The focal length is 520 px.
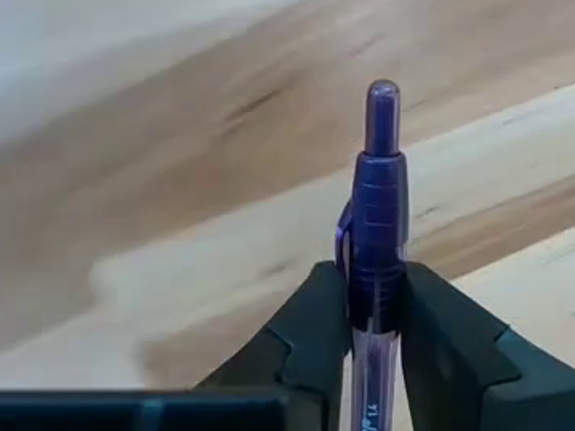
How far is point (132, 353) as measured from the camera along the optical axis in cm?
13.6

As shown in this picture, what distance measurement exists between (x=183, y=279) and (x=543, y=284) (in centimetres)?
11.1

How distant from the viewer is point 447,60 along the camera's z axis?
13.0cm

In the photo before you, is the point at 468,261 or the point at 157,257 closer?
the point at 157,257

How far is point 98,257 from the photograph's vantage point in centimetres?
12.7

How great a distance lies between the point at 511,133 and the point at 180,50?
0.300ft

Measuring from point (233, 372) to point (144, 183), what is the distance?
0.07 metres

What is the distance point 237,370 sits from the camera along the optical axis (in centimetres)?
6.5

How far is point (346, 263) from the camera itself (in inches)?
3.86

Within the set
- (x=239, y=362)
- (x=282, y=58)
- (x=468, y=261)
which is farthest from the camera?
(x=468, y=261)

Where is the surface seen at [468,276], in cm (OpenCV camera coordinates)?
(5.4, 1.8, 15.2)

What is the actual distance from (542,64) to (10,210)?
138 mm

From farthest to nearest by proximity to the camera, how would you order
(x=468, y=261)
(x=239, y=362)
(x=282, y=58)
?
(x=468, y=261)
(x=282, y=58)
(x=239, y=362)

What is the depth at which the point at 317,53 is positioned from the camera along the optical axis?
0.12 metres

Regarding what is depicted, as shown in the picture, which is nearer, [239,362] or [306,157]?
[239,362]

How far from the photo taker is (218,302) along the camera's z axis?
0.449 feet

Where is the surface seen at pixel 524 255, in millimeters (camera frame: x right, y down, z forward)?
(73, 12, 155)

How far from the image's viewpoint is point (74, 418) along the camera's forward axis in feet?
0.12

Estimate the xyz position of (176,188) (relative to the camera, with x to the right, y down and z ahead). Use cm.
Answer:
(-2.6, -0.7, 12.6)

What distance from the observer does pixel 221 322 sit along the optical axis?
139 millimetres

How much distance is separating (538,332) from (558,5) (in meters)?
0.10

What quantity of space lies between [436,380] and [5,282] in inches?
3.91
